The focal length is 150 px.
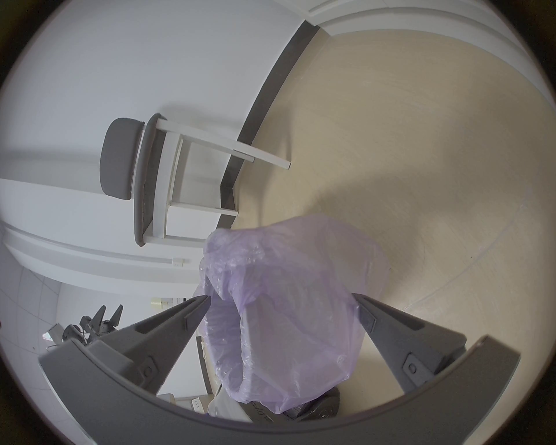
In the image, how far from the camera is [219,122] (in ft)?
2.359

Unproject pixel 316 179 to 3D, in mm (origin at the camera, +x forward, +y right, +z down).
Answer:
(385, 104, -115)

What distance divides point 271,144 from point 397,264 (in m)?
0.645

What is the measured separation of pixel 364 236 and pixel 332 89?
0.450 m

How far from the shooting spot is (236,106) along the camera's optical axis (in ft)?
2.222

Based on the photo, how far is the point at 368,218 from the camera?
0.258 m

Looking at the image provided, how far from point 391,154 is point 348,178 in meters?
0.103

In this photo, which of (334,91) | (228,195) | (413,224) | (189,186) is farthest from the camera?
(228,195)

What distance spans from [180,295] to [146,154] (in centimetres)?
161.1

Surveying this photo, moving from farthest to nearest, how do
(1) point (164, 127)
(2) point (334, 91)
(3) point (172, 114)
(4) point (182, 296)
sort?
1. (4) point (182, 296)
2. (3) point (172, 114)
3. (2) point (334, 91)
4. (1) point (164, 127)

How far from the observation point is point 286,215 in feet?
1.566

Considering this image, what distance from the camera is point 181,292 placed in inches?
50.75

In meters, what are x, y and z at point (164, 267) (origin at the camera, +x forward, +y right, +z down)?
(1.098, -0.996, 0.396)

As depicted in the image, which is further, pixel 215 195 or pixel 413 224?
pixel 215 195

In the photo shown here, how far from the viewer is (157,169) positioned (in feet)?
1.078

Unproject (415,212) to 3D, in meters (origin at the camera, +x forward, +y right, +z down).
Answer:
(0.186, 0.221, -0.017)

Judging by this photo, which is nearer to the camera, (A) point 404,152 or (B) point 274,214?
(A) point 404,152

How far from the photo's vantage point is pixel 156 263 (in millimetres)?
1013

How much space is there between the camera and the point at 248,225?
0.728 meters

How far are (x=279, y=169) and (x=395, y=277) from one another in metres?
0.490

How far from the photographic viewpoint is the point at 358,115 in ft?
0.931

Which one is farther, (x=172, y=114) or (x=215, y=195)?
(x=215, y=195)
